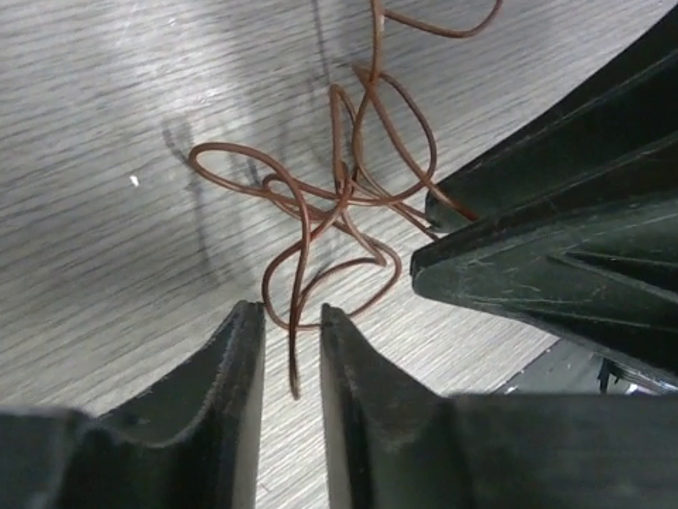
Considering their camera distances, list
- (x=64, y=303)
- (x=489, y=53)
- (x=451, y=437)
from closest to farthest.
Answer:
(x=451, y=437) < (x=64, y=303) < (x=489, y=53)

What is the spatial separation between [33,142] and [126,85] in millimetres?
23

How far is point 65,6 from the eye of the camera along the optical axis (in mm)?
105

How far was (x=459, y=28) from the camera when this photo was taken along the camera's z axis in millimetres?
176

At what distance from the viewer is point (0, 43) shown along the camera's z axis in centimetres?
10.0

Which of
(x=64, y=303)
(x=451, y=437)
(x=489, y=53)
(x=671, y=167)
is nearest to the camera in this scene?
(x=451, y=437)

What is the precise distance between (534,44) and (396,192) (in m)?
0.078

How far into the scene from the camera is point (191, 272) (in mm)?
146

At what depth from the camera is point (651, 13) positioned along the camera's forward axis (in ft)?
0.808

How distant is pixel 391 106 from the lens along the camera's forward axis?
6.68 inches

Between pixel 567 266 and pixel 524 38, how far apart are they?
0.109m

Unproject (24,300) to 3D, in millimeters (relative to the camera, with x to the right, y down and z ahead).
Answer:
(-71, 10, 120)

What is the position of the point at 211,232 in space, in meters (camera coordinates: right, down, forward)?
(-0.034, -0.006, 0.145)

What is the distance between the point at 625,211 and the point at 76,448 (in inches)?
4.06

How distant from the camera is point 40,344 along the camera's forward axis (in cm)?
12.6

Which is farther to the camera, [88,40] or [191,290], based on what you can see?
[191,290]

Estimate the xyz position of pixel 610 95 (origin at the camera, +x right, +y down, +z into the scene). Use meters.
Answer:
(0.059, -0.035, 0.124)

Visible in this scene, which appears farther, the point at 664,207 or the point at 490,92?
the point at 490,92

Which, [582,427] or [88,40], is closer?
[582,427]

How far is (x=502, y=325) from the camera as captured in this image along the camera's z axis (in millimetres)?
265

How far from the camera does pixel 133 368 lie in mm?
145

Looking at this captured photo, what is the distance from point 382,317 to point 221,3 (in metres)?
0.122
